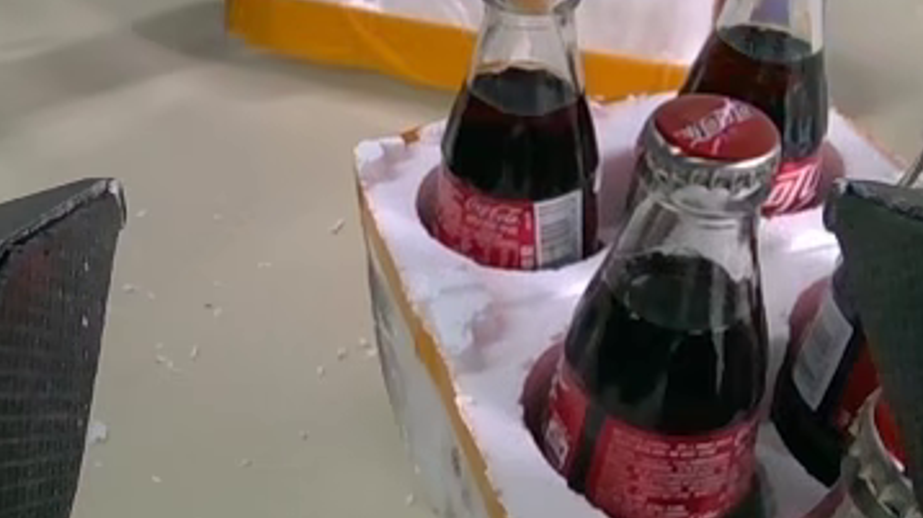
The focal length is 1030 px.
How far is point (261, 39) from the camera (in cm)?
56.8
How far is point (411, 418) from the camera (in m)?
0.320
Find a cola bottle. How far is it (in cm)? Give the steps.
Location: (643, 416)
Endpoints: (565, 339), (766, 346)
Apparent size = √((766 − 565)² + (346 − 339)²) = 201 px
Actual size ≈ 4.4 cm
Distance = focal length × actual size / apparent size = 1030 × 4.4 / 201 = 22.5 cm
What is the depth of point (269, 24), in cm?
56.1
